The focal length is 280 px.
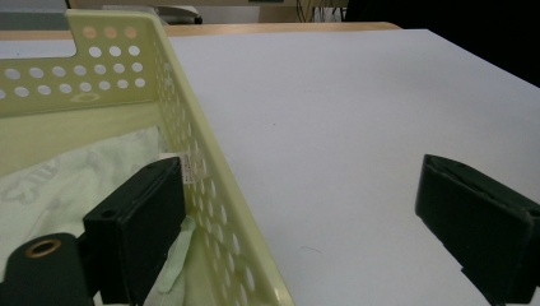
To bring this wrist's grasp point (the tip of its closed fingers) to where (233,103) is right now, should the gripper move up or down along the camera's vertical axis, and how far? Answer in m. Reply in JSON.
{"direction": "up", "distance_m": 0.061}

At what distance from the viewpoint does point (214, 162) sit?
126 millimetres

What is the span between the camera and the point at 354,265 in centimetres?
18.8

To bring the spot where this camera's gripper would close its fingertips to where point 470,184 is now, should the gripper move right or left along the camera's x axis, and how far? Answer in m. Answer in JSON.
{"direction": "right", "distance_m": 0.042}

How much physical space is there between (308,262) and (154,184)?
139 mm

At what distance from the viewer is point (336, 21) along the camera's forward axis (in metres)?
1.855

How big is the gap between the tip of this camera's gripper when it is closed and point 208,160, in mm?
45

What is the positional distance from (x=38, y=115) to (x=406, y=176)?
33.6 cm

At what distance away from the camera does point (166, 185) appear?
0.080 metres

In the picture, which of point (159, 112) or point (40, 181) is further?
point (159, 112)

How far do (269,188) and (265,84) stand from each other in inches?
6.29

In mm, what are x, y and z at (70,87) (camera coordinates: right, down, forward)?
(-175, -58, 240)

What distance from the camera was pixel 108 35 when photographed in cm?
22.8

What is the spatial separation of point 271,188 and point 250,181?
18 mm

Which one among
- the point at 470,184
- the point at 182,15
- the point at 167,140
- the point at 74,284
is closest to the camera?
the point at 74,284

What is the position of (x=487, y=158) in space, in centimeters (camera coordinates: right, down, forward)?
(23.7, 0.6, 30.0)

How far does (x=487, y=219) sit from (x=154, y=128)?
0.183 meters

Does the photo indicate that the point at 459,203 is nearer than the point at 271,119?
Yes

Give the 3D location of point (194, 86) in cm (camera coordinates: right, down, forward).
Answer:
(-8.7, -7.6, 31.4)

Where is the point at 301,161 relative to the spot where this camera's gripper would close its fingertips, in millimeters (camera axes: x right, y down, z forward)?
(18, 0, 139)

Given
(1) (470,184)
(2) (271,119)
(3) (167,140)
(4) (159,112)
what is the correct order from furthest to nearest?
(2) (271,119) → (4) (159,112) → (3) (167,140) → (1) (470,184)

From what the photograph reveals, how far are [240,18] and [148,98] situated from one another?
207.7 cm

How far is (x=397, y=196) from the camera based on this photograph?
23.9 cm

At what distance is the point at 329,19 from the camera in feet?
5.999

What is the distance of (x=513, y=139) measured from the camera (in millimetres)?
337

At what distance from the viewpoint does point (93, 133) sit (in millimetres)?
235

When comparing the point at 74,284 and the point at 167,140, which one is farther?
the point at 167,140
